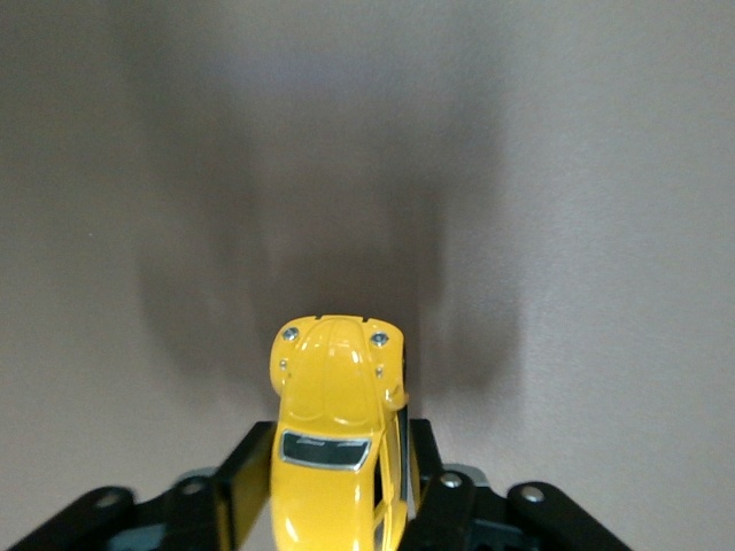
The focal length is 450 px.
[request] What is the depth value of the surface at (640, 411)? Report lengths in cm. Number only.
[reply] 15.9
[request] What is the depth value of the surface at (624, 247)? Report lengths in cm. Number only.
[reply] 15.1
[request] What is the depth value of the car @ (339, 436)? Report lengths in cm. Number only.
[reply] 12.8
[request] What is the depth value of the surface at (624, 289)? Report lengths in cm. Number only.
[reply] 15.3
